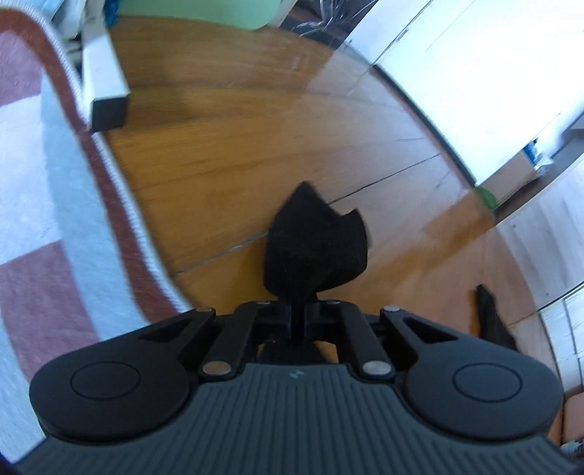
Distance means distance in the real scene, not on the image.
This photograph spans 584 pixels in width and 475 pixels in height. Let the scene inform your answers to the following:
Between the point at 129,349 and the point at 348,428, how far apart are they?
0.061 metres

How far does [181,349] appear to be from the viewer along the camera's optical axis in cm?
6.7

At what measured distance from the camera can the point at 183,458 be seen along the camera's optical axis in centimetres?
3.6

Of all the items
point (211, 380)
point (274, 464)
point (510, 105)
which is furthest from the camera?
point (510, 105)

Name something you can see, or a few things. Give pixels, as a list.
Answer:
- wooden floor [254,147]
- black garment [313,245]

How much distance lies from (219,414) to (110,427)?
1.00 inches

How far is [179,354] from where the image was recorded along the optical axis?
0.065 m

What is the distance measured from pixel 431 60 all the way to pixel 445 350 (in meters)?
1.372

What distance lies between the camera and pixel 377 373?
59 mm

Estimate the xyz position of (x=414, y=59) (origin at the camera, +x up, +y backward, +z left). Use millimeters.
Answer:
(850, -1006, -570)

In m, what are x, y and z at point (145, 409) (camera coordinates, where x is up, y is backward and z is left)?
(-0.037, -0.044, 0.032)

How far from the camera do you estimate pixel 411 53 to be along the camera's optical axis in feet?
3.297

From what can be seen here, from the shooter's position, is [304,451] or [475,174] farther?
[475,174]

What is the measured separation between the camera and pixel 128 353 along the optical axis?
0.200 ft

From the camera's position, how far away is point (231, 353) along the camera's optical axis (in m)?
0.069

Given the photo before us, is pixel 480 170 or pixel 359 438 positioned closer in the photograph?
pixel 359 438

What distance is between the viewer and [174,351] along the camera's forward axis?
2.59 inches

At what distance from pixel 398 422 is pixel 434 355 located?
0.024 metres
